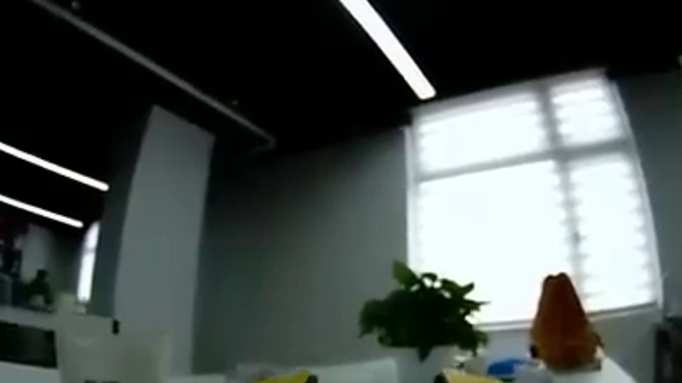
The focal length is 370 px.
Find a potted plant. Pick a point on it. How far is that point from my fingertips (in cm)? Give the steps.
Where the fingertips would meet: at (360, 349), depth ≈ 12.4 cm
Potted plant: at (420, 319), depth ≈ 94.3 cm
Ahead = object depth - fingertip depth = 94.3 - 12.4 = 81.9 cm
Right of the fingertips ≈ 14.5 cm
Down from the fingertips ≈ 24.9 cm
Distance = sqrt(ahead^2 + right^2 + down^2) = sqrt(81.9^2 + 14.5^2 + 24.9^2) = 86.8 cm
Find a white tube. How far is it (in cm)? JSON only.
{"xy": [111, 375], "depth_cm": 11.9}
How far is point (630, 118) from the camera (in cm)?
209.0
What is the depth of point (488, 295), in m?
2.34
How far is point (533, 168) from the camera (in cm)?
241.9
